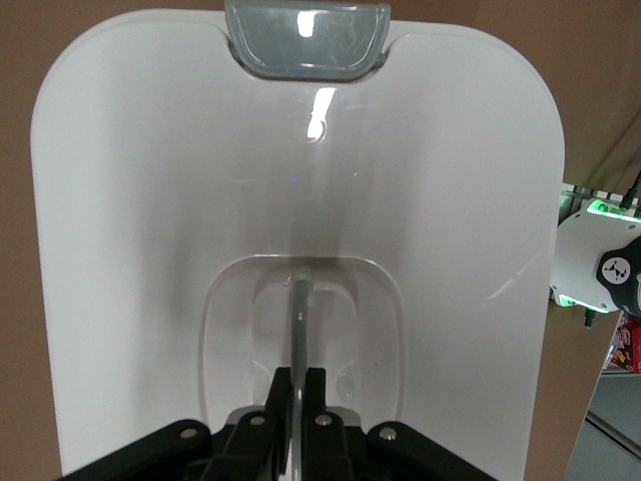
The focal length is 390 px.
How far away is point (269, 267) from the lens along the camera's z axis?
187 millimetres

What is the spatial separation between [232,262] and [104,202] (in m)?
0.06

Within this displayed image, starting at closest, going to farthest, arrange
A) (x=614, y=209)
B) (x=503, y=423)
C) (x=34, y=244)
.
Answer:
(x=503, y=423) → (x=34, y=244) → (x=614, y=209)

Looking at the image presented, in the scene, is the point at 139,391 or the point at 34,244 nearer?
the point at 139,391

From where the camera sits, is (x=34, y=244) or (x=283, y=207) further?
(x=34, y=244)

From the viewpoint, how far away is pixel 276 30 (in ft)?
0.50

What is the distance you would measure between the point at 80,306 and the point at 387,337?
0.471 feet

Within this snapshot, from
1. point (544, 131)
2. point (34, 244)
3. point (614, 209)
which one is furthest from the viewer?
point (614, 209)

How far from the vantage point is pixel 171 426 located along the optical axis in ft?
0.36

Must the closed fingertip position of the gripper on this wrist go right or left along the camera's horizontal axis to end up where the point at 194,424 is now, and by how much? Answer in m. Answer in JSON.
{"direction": "left", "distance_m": 0.027}

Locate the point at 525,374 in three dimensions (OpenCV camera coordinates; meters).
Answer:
(0.099, 0.064, 0.189)

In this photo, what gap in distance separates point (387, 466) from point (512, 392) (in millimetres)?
117

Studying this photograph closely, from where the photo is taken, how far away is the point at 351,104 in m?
0.16

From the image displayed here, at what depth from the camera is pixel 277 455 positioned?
12.3 centimetres

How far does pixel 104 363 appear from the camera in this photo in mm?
179

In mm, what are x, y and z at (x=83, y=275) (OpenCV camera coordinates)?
(-107, 13, 171)

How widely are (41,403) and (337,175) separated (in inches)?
19.18

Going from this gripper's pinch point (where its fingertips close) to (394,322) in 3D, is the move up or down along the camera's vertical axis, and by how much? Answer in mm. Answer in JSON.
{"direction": "up", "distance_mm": 24}

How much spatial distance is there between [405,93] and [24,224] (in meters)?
0.42

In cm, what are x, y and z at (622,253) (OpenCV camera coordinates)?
(40.9, 1.1, 52.6)

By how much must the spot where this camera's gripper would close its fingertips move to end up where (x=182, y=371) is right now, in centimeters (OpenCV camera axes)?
(-5.9, 0.0, 2.6)

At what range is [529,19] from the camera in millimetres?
502

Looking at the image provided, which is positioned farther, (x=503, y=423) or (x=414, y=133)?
(x=503, y=423)

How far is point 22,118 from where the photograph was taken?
377 mm

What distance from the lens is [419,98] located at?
0.17 m

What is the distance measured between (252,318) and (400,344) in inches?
2.91

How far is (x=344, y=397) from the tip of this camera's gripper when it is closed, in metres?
0.04
